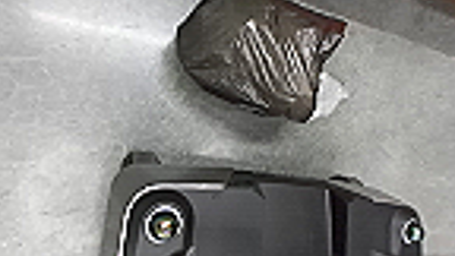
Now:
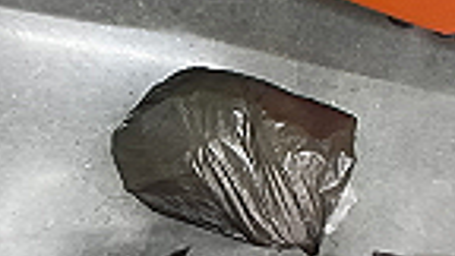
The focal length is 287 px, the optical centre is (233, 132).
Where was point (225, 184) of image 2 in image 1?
[256, 52]
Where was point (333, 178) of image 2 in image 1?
[327, 44]
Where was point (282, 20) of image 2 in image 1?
out of view
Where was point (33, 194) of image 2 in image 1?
[115, 78]
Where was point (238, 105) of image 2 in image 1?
[265, 3]
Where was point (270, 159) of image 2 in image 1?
[286, 33]
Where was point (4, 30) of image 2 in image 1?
out of view
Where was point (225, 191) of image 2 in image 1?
[255, 57]
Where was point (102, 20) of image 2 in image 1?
out of view
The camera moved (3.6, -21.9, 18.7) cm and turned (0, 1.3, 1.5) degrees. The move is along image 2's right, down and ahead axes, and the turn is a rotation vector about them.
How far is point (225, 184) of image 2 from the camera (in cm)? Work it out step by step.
Match in image 1: (256, 52)
Lens distortion: small
With the camera's turn undone = (256, 52) rotated by (0, -1.3, -1.5) degrees = (247, 52)
Disparity in y = 52 - 184 = -132 px
Pixels from centre = 52 - 132 = -80 px
Depth = (focal length * move down - pixels from centre * move ahead) / disparity = (287 * (-21.9) - (-80) * 18.7) / (-132) = (-6285.3 - (-1496)) / (-132) = -4789.3 / (-132) = 36.3 cm
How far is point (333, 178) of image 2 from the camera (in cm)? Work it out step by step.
Match in image 1: (327, 44)
Lens distortion: small
With the camera's turn undone = (327, 44) rotated by (0, -1.3, -1.5) degrees = (318, 42)
Disparity in y = 42 - 178 = -136 px
Pixels from centre = 42 - 132 = -90 px
Depth = (focal length * move down - pixels from centre * move ahead) / disparity = (287 * (-21.9) - (-90) * 18.7) / (-136) = (-6285.3 - (-1683)) / (-136) = -4602.3 / (-136) = 33.8 cm
